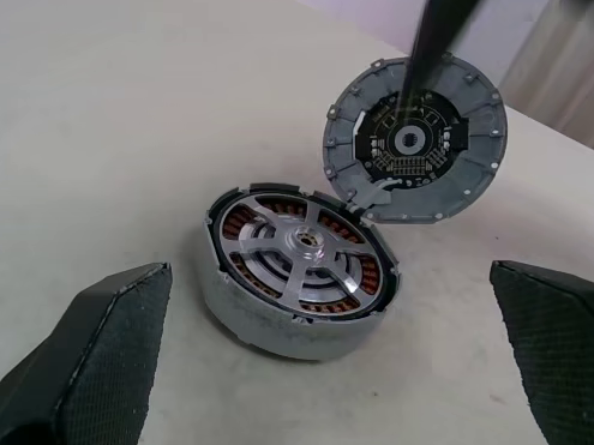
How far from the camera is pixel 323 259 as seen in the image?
0.222m

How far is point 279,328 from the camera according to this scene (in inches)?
7.53

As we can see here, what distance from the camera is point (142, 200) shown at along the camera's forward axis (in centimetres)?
25.5

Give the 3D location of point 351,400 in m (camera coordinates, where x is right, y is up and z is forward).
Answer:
(0.023, -0.075, 0.197)

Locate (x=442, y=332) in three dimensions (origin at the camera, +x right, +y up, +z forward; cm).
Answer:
(7.6, -5.8, 24.8)

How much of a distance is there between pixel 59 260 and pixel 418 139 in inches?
7.12

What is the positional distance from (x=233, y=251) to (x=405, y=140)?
4.19 inches

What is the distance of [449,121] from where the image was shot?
0.234m

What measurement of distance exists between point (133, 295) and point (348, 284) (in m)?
0.144

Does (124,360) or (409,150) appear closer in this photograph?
(124,360)

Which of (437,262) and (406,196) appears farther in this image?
(437,262)

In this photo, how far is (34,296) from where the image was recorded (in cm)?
18.7

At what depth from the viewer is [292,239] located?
226mm

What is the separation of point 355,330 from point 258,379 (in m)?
0.047

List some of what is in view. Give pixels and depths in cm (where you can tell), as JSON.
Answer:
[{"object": "motor housing", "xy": [297, 275], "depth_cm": 20.8}, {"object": "spoked rotor", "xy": [301, 251], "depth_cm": 22.1}, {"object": "lid", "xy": [417, 137], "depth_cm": 24.2}, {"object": "bench", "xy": [39, 125]}]

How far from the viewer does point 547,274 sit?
89mm

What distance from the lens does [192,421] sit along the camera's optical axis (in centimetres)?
16.8

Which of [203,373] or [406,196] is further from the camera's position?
[406,196]
